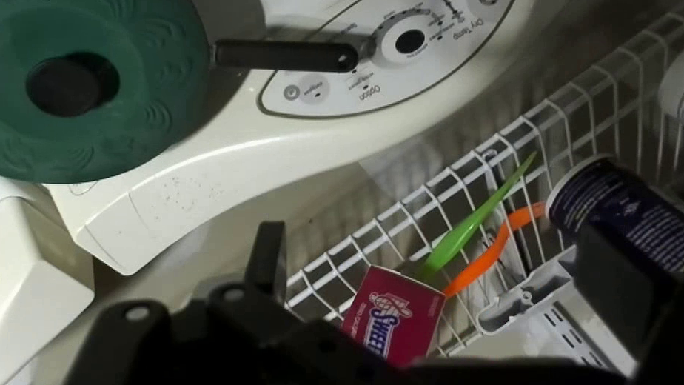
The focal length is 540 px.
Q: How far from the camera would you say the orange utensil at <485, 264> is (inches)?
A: Maybe 20.5 inches.
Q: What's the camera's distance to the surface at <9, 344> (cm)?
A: That's 60.0 centimetres.
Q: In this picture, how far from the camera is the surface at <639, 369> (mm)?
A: The camera is 88 millimetres from the surface at <639, 369>.
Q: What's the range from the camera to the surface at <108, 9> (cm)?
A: Roughly 40.7 centimetres from the viewpoint.
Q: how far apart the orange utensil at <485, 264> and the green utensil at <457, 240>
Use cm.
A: Somewhere around 6.8 centimetres.
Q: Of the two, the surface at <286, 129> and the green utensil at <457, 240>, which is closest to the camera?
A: The green utensil at <457, 240> is nearer.
